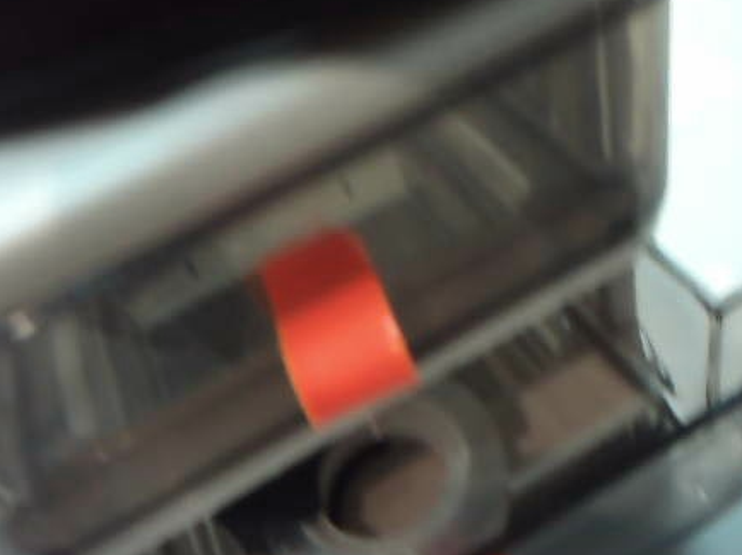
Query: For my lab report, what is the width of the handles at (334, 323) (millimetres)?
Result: 16 millimeters
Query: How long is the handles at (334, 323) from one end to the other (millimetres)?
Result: 25 millimeters
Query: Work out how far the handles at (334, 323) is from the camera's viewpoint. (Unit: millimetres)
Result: 108 millimeters
